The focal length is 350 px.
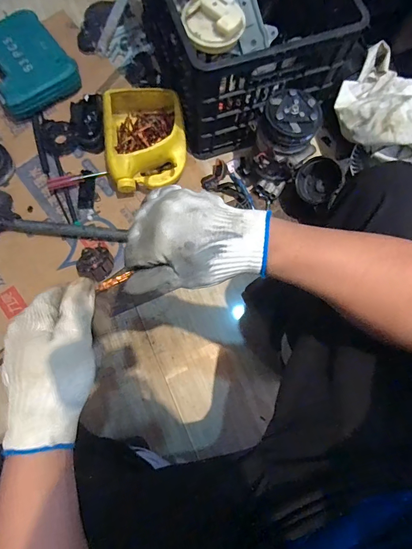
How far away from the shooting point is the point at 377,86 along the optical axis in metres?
0.831

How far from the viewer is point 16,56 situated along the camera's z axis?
872 mm

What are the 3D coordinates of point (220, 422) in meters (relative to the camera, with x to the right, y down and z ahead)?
(0.031, 0.317, 0.731)

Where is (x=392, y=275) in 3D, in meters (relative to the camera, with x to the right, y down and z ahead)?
(0.159, 0.001, 0.297)

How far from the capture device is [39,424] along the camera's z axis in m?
0.250

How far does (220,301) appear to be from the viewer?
0.794 m

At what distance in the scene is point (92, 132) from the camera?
81.8cm

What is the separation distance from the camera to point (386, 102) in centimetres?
74.1

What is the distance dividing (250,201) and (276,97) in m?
0.228

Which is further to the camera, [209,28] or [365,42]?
[365,42]

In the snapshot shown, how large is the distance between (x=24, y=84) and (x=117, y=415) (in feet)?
2.681

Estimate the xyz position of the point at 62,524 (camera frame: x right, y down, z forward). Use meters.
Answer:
(-0.110, 0.190, 0.258)

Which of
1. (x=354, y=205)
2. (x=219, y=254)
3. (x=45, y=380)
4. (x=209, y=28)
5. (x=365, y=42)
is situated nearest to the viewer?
(x=45, y=380)

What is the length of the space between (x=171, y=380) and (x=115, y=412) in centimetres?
13.3

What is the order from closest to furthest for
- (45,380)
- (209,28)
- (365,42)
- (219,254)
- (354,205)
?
(45,380)
(219,254)
(354,205)
(209,28)
(365,42)

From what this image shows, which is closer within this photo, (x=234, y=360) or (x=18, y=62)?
(x=234, y=360)

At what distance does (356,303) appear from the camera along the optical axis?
304 millimetres

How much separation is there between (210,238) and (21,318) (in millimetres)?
166

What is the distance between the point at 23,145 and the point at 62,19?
40.9 cm

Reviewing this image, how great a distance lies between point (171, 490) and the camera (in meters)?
0.428

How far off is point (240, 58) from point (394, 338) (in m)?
0.553

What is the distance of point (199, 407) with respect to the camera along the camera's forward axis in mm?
737

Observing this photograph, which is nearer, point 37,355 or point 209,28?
point 37,355
